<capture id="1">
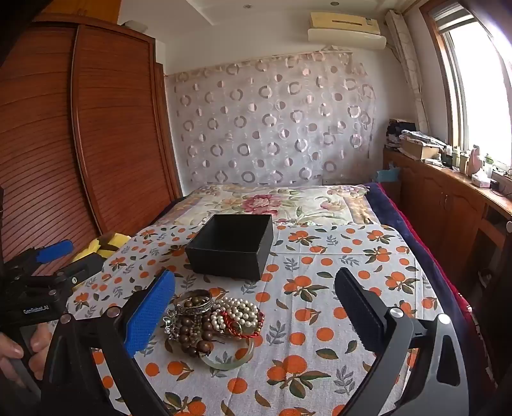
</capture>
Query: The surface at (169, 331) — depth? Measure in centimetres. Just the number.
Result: 21.2
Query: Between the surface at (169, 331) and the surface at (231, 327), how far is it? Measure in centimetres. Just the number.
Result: 8.6
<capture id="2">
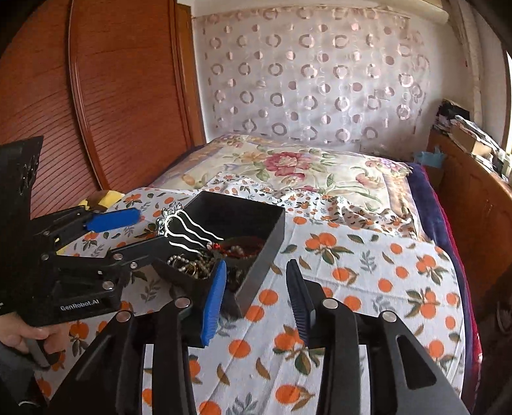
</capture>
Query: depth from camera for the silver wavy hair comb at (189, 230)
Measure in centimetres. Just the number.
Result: 24.6
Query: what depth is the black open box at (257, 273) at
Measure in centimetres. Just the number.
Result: 19.2
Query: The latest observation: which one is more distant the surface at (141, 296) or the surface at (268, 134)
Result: surface at (268, 134)
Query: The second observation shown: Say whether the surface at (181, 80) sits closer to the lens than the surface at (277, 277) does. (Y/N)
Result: N
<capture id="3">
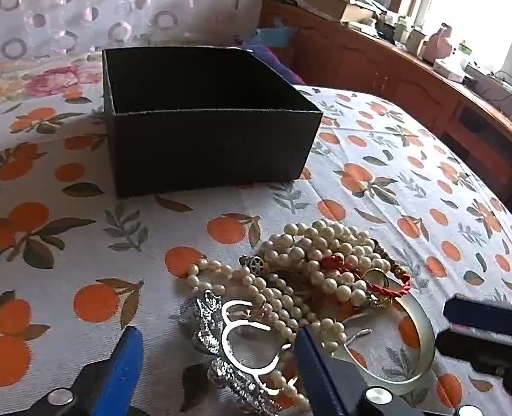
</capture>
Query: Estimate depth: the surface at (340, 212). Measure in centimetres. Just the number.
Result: 22.5
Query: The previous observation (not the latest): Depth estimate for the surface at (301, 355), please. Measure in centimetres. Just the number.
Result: 14.9
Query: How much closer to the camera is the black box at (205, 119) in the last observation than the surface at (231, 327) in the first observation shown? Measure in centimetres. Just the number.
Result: 4.4
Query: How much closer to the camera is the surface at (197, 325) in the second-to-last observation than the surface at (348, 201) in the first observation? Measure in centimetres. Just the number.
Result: 110.5
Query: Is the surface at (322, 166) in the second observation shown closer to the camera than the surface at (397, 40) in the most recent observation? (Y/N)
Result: Y
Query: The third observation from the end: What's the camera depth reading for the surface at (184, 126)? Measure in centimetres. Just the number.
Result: 210.9
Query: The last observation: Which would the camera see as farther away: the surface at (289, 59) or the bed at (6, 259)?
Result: surface at (289, 59)
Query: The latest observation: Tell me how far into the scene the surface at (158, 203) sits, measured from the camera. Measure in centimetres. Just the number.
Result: 19.0
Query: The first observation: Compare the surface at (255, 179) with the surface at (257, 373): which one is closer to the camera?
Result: surface at (257, 373)
